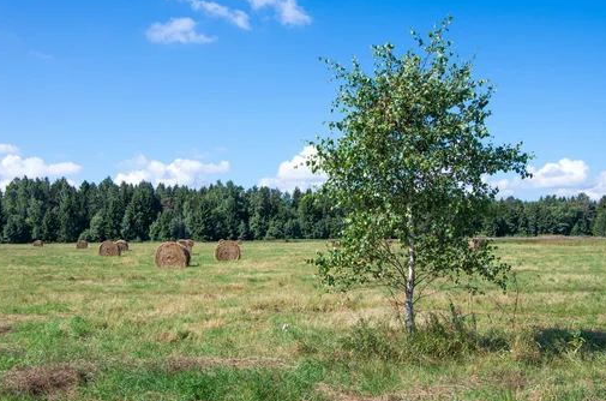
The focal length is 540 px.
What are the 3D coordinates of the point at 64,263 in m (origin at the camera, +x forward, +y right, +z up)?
(35.50, -15.95, -4.21)

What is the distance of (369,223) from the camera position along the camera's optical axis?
9.97 m

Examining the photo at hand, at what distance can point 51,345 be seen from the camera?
35.4 feet

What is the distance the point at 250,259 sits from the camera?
39827 mm

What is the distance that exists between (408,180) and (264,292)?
10.9 metres

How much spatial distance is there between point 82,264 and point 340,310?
23.8 metres

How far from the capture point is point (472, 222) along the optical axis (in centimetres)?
1074

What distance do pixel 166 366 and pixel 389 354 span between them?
383cm

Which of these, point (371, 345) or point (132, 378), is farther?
point (371, 345)

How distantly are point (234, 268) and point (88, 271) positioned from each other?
26.9 feet

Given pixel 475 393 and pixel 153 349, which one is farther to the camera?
pixel 153 349

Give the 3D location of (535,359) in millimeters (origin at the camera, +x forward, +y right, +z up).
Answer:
(9597, 4094, -2795)

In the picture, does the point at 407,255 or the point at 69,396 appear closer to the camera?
the point at 69,396

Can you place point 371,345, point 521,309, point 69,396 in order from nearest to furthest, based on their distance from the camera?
point 69,396 → point 371,345 → point 521,309

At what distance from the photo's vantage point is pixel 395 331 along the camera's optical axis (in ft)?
34.6

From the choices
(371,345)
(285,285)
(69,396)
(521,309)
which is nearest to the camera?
(69,396)

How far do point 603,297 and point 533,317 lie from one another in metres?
5.63

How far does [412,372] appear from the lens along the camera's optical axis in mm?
8680

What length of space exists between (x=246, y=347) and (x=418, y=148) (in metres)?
5.22

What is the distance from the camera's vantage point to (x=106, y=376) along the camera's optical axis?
809 cm

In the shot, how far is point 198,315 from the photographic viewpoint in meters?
14.7

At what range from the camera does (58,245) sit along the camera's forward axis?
78.2 m

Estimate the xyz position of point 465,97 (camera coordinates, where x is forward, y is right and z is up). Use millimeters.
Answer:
(10404, 3138, 1990)
